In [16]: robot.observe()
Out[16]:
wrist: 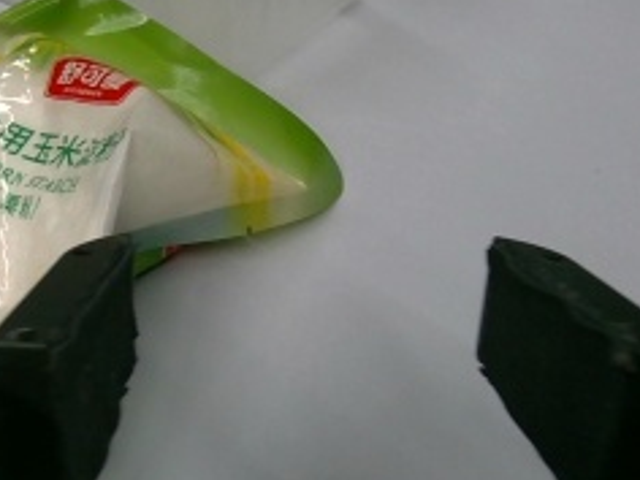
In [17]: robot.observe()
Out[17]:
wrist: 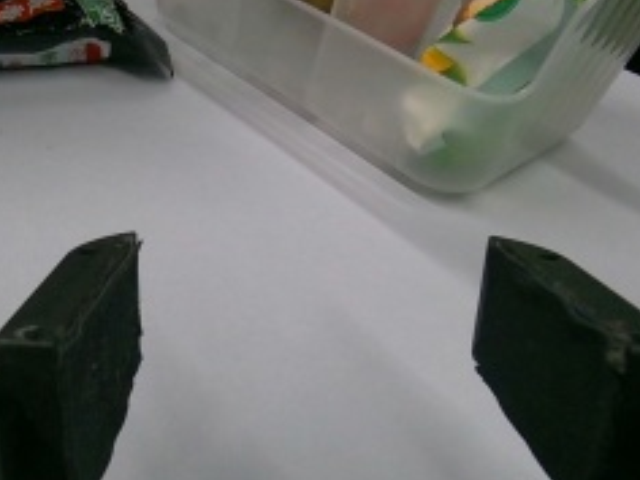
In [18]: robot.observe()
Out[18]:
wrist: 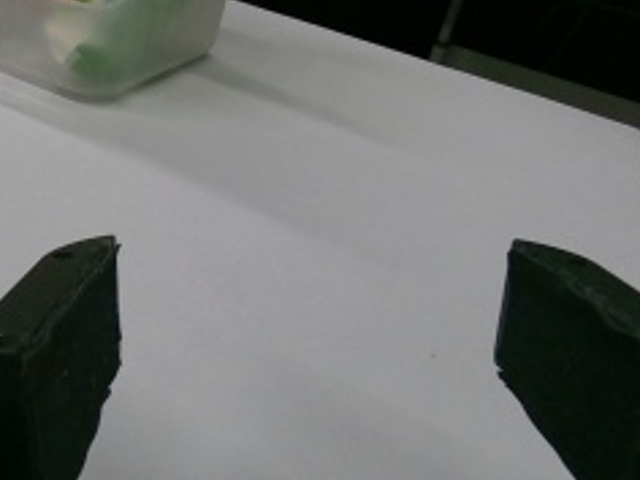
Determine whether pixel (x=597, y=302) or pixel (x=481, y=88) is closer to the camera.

pixel (x=597, y=302)

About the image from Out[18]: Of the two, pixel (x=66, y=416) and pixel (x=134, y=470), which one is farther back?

pixel (x=134, y=470)

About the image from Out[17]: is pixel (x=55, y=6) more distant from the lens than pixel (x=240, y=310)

yes

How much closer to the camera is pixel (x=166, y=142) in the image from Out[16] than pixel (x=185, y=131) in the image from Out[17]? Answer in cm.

8.3

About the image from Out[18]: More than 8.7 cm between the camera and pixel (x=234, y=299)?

yes

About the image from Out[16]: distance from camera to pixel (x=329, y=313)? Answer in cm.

18.1

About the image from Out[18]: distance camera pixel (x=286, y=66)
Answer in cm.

38.8

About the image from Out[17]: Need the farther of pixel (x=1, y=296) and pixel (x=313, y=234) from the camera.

pixel (x=313, y=234)

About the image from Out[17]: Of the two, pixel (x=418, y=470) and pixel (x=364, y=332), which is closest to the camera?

pixel (x=418, y=470)

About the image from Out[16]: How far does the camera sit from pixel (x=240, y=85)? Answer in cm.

19.2

